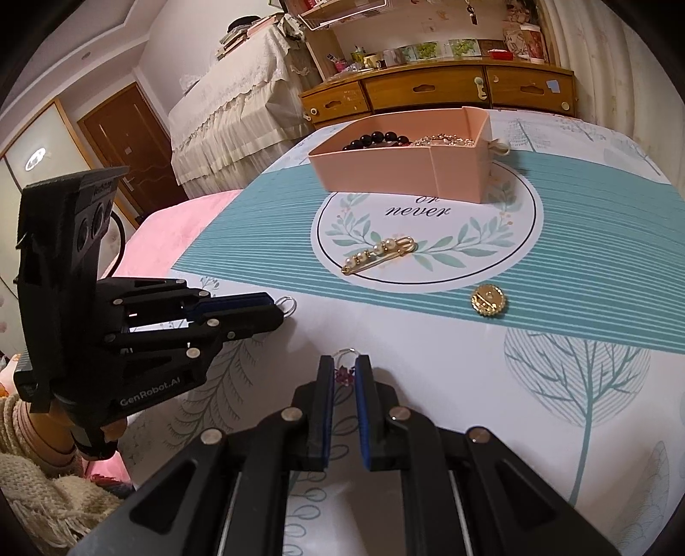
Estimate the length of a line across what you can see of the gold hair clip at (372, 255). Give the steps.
Actual span ≈ 5.4 cm
Edges: (342, 267), (413, 240)
Apparent span = sqrt((413 - 342)^2 + (267 - 240)^2) = 76 px
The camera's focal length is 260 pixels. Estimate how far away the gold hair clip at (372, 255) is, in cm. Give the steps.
Depth = focal length * actual span / apparent span = 260 * 5.4 / 76 = 18.5 cm
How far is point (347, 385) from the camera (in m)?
0.13
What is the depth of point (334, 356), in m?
0.14
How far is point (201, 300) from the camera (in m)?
0.15
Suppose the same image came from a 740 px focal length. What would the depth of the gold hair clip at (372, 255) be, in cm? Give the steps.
Depth = focal length * actual span / apparent span = 740 * 5.4 / 76 = 52.6 cm
